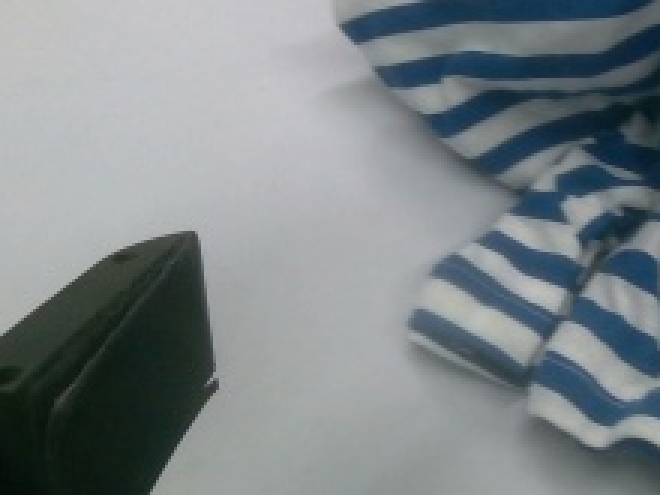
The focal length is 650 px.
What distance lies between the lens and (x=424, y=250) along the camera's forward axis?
7.84 inches

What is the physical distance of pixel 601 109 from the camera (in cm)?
19.6

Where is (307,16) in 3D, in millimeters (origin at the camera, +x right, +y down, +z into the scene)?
(-9, -100, 282)

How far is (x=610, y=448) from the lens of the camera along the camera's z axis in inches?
6.00

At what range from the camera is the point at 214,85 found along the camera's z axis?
25.2 cm

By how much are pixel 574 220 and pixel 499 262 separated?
2.7 centimetres

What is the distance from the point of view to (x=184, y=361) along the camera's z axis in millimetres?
86

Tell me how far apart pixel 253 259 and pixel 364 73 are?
0.098 metres

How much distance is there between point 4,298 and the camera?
194 millimetres

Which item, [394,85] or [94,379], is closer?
[94,379]

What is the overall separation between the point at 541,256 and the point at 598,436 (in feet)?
0.179

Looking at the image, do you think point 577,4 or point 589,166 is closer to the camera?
point 577,4

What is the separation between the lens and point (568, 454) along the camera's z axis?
0.514 feet

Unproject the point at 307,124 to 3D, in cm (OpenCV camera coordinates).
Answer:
(-0.7, -4.4, 23.7)

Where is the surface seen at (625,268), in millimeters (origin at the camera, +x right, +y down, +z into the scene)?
(82, 6, 172)

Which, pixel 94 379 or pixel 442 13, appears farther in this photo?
pixel 442 13

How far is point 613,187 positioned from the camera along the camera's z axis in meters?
0.192

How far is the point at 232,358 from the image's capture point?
0.587ft

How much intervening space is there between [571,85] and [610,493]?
11.6 cm

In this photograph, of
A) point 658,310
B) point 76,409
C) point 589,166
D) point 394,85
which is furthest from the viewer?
point 394,85

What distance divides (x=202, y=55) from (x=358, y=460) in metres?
0.174

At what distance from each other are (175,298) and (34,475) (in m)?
0.026

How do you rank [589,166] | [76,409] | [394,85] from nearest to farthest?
[76,409]
[589,166]
[394,85]
